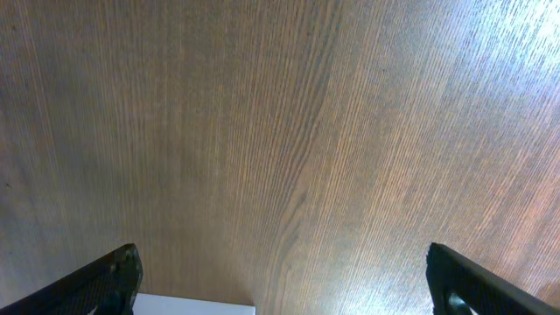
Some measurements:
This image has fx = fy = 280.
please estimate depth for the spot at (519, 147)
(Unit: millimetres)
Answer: Looks like 254 mm.
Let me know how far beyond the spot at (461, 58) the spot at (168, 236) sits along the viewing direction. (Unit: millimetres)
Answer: Close to 102 mm.
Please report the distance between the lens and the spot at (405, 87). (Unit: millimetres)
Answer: Around 245 mm.
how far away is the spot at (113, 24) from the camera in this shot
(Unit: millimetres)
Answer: I'd estimate 252 mm.
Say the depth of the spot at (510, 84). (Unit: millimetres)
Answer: 236 mm.
